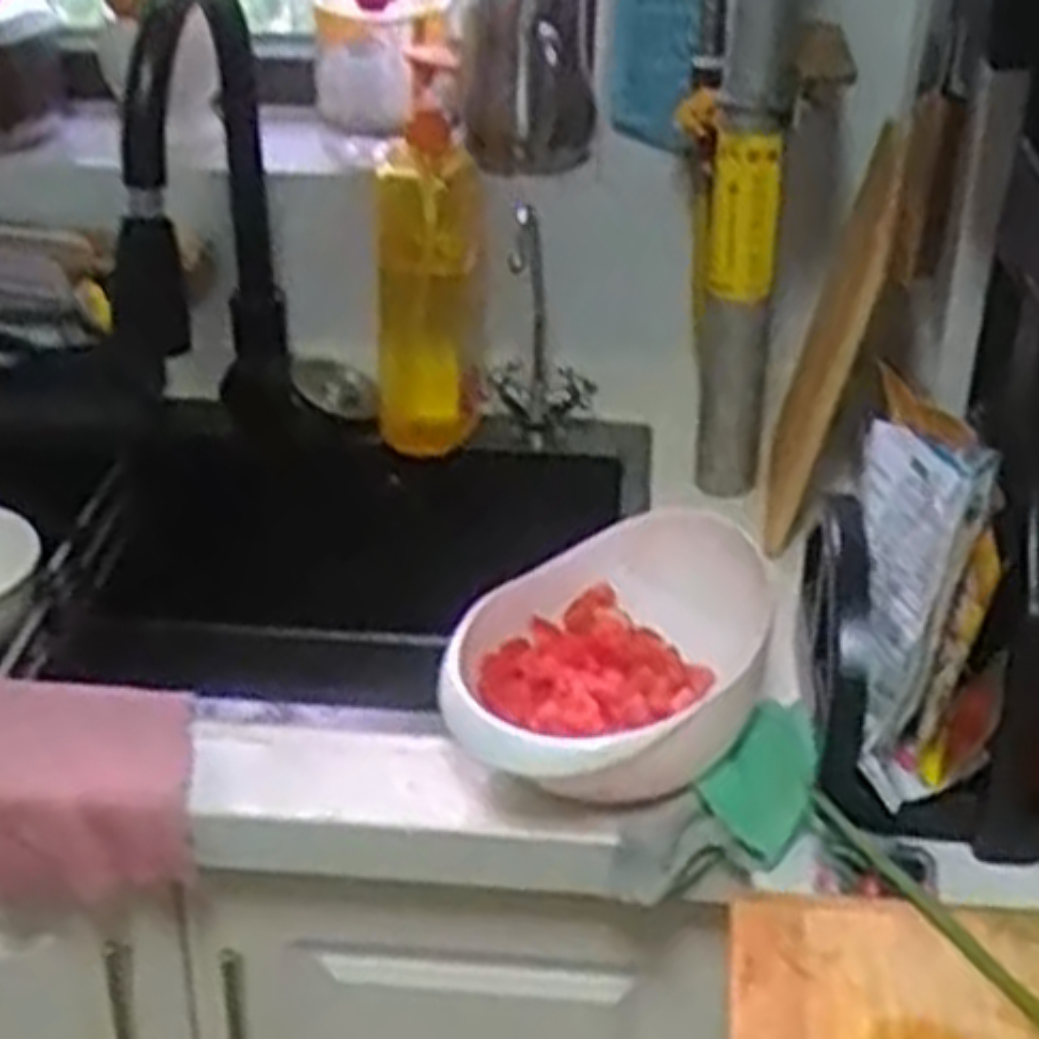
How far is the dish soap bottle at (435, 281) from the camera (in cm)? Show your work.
Opposite edges: (426, 105), (426, 457)
Actual span ≈ 27.3 cm
Span in the image = 457 - 105 = 352 px
Focal length ≈ 1610 px
Distance = focal length × actual span / span in the image = 1610 × 27.3 / 352 = 124.9 cm
